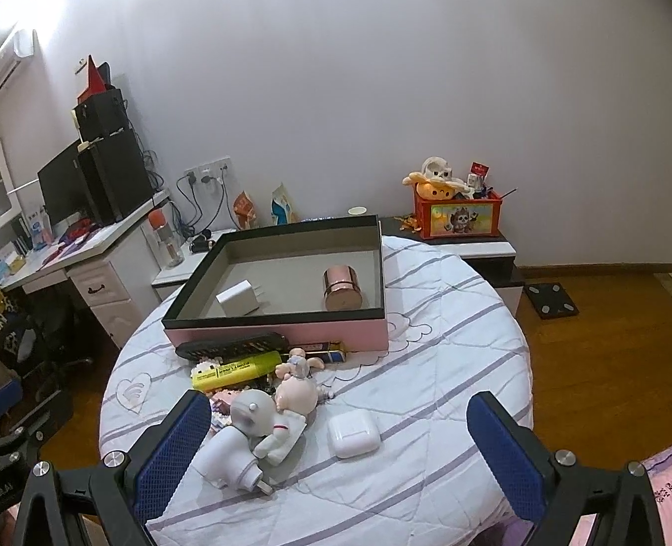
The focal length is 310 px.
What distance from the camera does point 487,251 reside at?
3.381 ft

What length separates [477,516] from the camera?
164 millimetres

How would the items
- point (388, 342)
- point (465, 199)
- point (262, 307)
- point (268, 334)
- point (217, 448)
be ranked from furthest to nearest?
point (465, 199), point (262, 307), point (388, 342), point (268, 334), point (217, 448)

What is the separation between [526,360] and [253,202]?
1.297m

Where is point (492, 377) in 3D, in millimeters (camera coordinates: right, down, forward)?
(161, 103, 271)

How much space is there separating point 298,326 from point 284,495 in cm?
17.4

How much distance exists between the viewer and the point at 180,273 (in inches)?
45.76

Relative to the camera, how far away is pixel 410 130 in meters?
1.148

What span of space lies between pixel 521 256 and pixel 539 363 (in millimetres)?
620

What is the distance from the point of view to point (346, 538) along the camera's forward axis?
0.168 metres

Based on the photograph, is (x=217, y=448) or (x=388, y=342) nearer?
(x=217, y=448)

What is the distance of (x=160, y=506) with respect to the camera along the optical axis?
0.057m

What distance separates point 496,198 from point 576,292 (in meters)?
0.864

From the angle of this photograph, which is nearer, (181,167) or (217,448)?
(217,448)

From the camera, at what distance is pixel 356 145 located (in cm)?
120.1

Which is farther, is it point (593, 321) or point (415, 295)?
point (593, 321)

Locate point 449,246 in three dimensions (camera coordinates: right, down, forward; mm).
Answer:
(421, -104, 1086)

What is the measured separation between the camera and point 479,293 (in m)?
0.381

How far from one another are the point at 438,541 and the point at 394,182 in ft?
4.209

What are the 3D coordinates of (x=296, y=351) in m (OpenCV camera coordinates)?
(-0.042, 0.083, 0.317)

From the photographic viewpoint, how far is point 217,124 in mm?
1160

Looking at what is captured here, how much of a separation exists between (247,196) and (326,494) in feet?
4.265

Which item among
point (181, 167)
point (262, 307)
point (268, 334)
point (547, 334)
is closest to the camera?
point (268, 334)
